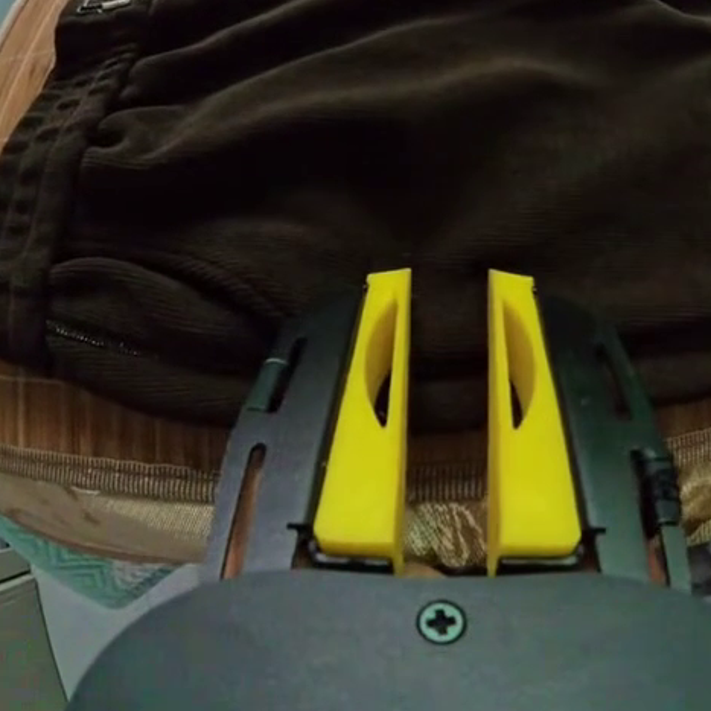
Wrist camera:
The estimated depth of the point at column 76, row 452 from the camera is 0.178 m.
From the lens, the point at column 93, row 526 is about 0.196 m away.
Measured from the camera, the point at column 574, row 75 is 0.155 m away.
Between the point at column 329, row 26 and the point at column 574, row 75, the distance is 0.123 m.
